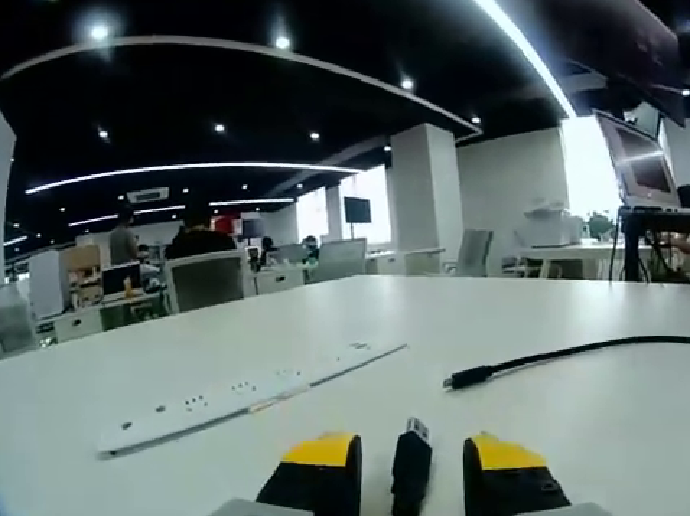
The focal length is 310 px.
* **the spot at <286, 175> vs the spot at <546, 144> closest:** the spot at <546, 144>
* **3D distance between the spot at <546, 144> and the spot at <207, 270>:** 4491 mm
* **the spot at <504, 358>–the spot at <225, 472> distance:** 219 mm
